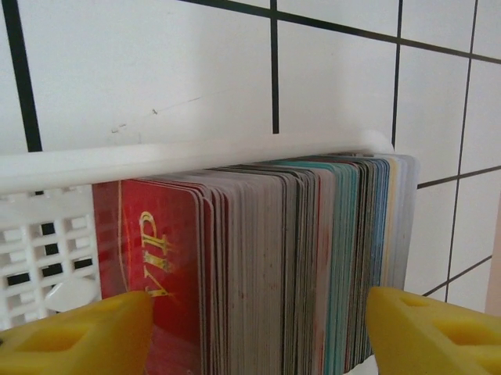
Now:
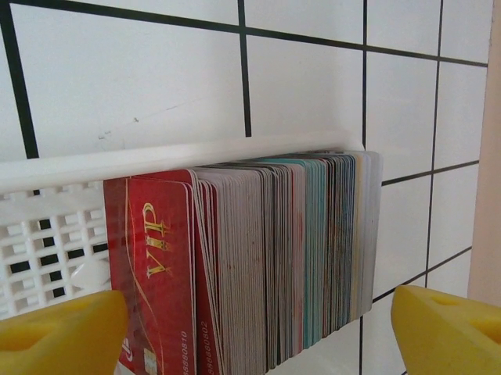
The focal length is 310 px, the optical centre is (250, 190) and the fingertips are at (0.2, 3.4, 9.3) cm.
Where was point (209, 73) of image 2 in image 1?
[236, 62]
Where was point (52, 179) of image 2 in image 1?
[58, 178]
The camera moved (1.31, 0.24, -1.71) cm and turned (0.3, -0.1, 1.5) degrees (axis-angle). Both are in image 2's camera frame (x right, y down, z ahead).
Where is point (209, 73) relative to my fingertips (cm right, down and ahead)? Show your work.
Same point in image 1: (236, 62)
Lens distortion: small
Corrected for the turn = (236, 62) rotated by (-0.3, 0.1, -1.5) degrees = (233, 64)
Parallax in x = 233 − 209 = 24 px
Pixels from centre = 233 − 250 = -17 px
Depth = (focal length × move right − pixels from centre × move ahead) ÷ parallax = (310 × 1.31 − (-17) × (-1.71)) ÷ 24 = (406.1 − 29.07) ÷ 24 = 377.03 ÷ 24 = 15.7 cm
Right of the camera = (x − centre x) × depth ÷ focal length = (209 − 250) × 15.7 ÷ 310 = -2.1 cm
Down from the camera = (y − centre y) × depth ÷ focal length = (73 − 190) × 15.7 ÷ 310 = -5.9 cm
From the fingertips = (right, down, depth) − fingertips = (-2.1, -5.9, 15.7) − (0.2, 3.4, 9.3) = (-2.3, -9.3, 6.4) cm
Is that point where the fingertips would close? no
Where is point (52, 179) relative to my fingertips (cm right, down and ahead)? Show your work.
Same point in image 1: (58, 178)
Lens distortion: small
Corrected for the turn = (58, 178) rotated by (-0.3, 0.1, -1.5) degrees = (59, 185)
Parallax in x = 59 − 52 = 7 px, too small to triangulate
Depth ≈ 9.9 cm
Right of the camera = (x − centre x) × depth ÷ focal length = (52 − 250) × 9.9 ÷ 310 = -6.3 cm
Down from the camera = (y − centre y) × depth ÷ focal length = (179 − 190) × 9.9 ÷ 310 = -0.4 cm
From the fingertips = (right, down, depth) − fingertips = (-6.3, -0.4, 9.9) − (0.2, 3.4, 9.3) = (-6.5, -3.8, 0.6) cm
Is that point where the fingertips would close? no
